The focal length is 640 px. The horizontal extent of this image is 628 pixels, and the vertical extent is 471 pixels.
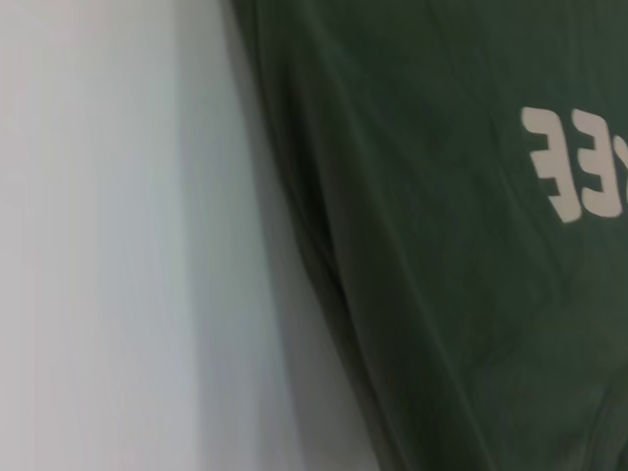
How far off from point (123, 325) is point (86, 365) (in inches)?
0.52

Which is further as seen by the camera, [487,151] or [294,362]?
[487,151]

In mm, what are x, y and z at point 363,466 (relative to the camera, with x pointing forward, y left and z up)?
(203, -16, -73)

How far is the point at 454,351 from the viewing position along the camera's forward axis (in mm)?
233

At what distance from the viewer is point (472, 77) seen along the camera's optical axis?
0.271 meters

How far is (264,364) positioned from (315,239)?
43 millimetres

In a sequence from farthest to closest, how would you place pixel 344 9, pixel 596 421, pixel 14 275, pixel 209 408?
pixel 596 421 > pixel 344 9 > pixel 209 408 > pixel 14 275

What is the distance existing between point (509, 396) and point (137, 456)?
146mm

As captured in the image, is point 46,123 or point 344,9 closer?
point 46,123

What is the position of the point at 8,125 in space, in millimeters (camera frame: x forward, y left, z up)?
(156, 73, 27)

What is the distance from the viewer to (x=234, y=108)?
19.7cm

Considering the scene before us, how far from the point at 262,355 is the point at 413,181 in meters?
0.091

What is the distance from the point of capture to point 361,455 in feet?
0.665

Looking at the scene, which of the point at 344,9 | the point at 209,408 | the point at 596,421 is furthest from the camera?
the point at 596,421

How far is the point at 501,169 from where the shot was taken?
10.65 inches

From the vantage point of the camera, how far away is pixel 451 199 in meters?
0.248

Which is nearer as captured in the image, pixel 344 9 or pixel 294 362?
pixel 294 362

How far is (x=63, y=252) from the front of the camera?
0.522 ft

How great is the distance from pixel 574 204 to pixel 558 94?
0.054m

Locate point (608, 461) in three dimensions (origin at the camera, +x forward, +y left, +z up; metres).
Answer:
(0.277, -0.126, -0.097)

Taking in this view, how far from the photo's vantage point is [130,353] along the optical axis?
165mm

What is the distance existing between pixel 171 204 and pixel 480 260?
5.05 inches

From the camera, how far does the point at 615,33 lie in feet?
1.171
